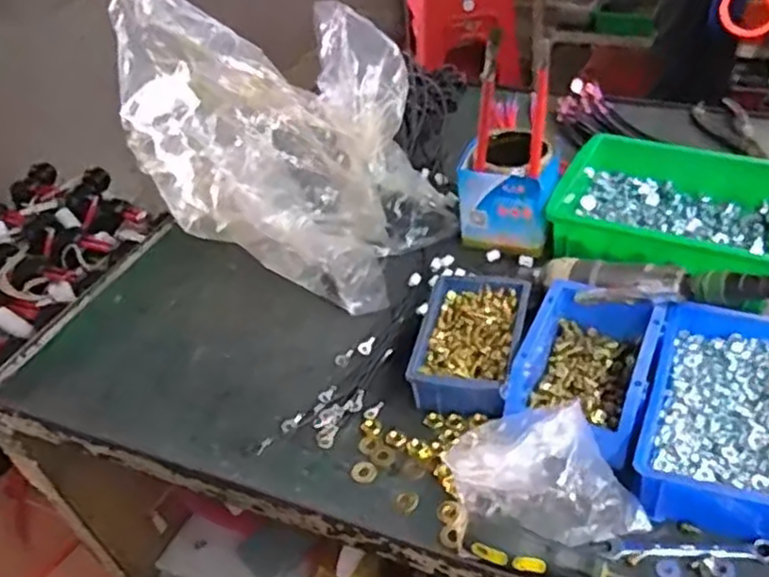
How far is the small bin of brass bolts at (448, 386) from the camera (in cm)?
68.5
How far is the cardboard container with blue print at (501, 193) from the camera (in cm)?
80.5
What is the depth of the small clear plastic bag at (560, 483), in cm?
56.6
